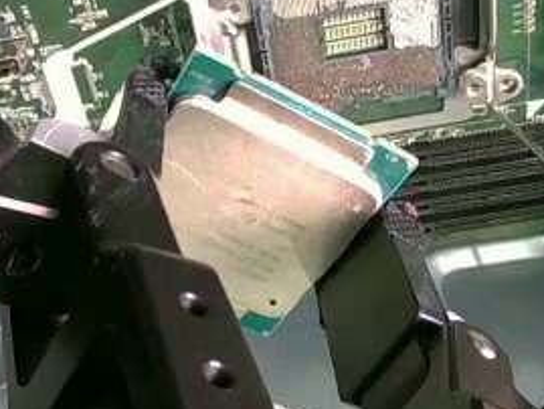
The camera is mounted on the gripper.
please estimate depth for the cpu seen at (274, 193)
Options: 0.083 m | 0.028 m | 0.048 m | 0.145 m
0.145 m
At what distance from the camera does point (377, 65) appear?
Options: 0.613 m | 0.257 m | 0.397 m
0.257 m
need distance the cpu seen at (274, 193) to point (377, 65)
Options: 0.214 m | 0.124 m | 0.071 m | 0.041 m
0.124 m
is point (207, 225) nearer to camera compared to point (292, 363)
Options: No | Yes
Yes
